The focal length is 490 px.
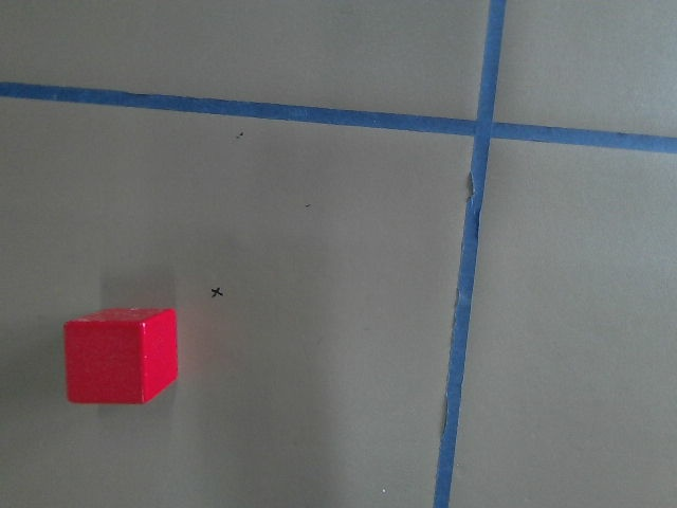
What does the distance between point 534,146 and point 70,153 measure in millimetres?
310

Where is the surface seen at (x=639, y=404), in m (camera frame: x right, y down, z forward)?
(0.199, 0.101, 0.324)

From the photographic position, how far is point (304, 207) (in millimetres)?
327

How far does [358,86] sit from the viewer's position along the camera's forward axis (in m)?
0.321

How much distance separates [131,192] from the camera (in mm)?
331

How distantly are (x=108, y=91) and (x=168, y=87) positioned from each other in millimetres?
41

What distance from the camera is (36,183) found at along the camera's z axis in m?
0.334

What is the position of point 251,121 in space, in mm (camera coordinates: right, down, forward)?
(-59, -87, 325)

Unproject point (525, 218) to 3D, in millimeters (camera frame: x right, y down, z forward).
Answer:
(122, -22, 321)

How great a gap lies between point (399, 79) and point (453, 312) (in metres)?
0.157

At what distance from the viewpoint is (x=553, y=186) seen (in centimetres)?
31.9

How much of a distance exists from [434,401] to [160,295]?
200 millimetres

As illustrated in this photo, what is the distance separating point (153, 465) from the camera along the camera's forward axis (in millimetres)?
341

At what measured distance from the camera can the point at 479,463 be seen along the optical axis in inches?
13.03

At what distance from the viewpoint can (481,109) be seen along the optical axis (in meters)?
0.318

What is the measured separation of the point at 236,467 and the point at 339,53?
0.288 m

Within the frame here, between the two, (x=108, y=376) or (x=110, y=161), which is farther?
(x=110, y=161)

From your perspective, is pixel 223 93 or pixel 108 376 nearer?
pixel 108 376

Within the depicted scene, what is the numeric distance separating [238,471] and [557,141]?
0.309m

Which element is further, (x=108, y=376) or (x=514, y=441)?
(x=514, y=441)

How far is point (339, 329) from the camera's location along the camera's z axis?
33.0 cm
